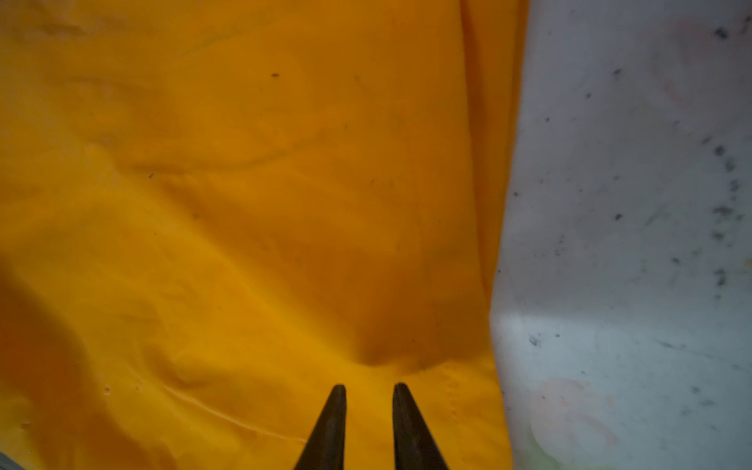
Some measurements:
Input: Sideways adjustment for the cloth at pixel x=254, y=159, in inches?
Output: Left by 1.8in.
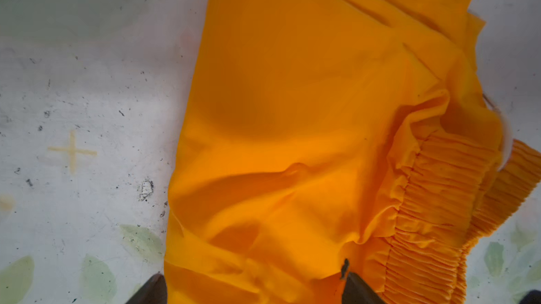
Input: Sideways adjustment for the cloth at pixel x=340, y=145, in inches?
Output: Right by 2.4in.
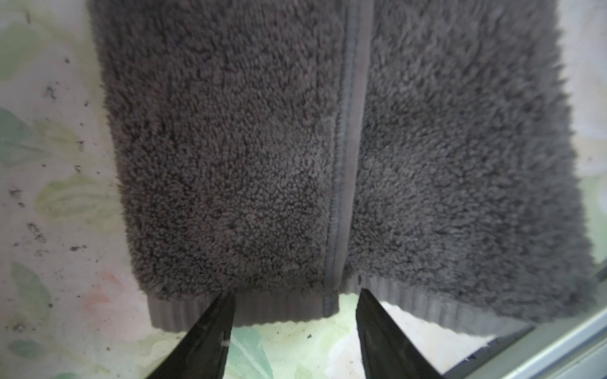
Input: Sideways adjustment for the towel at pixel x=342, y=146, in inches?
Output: Right by 0.7in.
